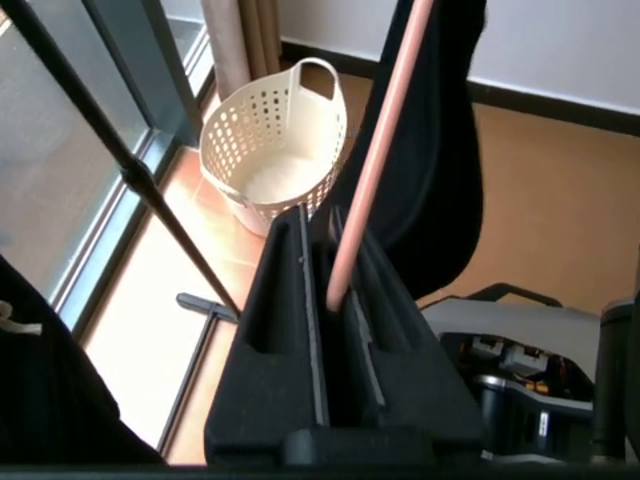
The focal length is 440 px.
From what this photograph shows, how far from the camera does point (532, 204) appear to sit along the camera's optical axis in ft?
4.611

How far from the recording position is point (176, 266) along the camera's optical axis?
133.2 centimetres

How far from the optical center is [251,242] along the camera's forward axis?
53.53 inches

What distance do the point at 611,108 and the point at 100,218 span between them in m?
1.688

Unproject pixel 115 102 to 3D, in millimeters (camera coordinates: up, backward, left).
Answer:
(416, -1244, 617)

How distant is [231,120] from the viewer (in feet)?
4.157

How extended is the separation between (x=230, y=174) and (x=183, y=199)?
0.202 metres

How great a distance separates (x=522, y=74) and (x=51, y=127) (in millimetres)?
1444

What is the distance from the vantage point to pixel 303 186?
141.6 cm

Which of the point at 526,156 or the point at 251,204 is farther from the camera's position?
the point at 526,156

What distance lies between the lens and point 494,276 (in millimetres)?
1309

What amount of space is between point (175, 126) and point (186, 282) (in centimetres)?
53.5

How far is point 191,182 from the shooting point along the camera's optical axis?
1464mm

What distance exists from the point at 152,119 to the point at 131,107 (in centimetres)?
10.0

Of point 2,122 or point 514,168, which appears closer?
point 2,122

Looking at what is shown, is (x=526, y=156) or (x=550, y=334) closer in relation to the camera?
(x=550, y=334)

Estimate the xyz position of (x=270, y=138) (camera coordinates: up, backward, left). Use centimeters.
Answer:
(33.9, -141.8, 17.0)

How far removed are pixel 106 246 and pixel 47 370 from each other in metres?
0.997

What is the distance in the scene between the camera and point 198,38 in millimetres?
1553

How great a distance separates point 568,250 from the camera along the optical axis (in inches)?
52.51

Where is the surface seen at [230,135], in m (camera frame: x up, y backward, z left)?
(0.321, -1.298, 0.278)
